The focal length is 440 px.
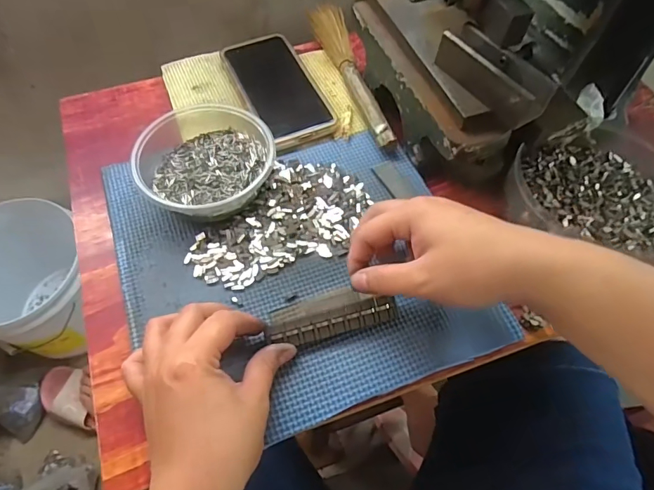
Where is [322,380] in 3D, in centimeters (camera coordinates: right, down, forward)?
(-0.4, 9.5, 31.0)

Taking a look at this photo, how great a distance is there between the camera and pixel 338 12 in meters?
0.526

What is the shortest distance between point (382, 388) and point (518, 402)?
195mm

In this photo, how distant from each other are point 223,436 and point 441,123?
277 mm

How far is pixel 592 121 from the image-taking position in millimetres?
411

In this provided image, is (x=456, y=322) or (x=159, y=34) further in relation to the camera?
(x=159, y=34)

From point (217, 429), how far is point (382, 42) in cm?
35.3

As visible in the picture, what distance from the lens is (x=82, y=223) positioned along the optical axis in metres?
0.378

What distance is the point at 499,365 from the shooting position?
1.466 feet

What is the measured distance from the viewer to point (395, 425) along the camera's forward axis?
97.8cm

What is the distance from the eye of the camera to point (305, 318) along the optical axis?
1.040ft

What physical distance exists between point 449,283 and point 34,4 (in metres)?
0.643

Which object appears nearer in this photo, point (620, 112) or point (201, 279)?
point (201, 279)

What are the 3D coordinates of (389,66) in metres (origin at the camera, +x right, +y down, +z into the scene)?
(0.056, -0.162, 0.403)

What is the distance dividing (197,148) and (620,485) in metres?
0.483

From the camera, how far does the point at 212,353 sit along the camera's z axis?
0.258 meters

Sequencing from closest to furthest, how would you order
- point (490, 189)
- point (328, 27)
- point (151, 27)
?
point (490, 189), point (328, 27), point (151, 27)

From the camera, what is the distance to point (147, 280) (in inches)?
13.58

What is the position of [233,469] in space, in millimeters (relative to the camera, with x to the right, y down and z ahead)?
(-53, 126, 242)

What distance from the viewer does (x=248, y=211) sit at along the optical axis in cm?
36.9

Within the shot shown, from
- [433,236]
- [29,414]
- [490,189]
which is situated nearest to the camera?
[433,236]

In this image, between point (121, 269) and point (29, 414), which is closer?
point (121, 269)

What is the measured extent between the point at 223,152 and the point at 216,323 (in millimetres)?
173
